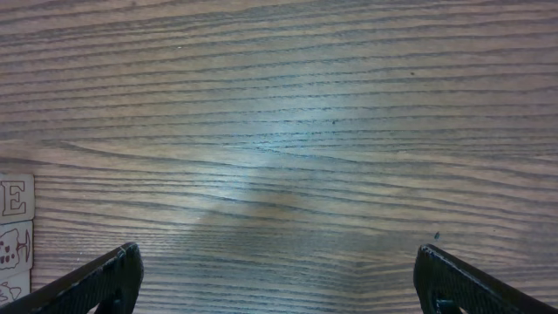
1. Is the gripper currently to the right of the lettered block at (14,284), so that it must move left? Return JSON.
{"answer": true}
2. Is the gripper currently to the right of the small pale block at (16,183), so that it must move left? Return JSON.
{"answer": true}
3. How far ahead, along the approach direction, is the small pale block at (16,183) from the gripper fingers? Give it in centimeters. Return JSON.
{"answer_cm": 7.5}
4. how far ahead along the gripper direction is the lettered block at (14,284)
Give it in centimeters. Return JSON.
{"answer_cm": 4.8}
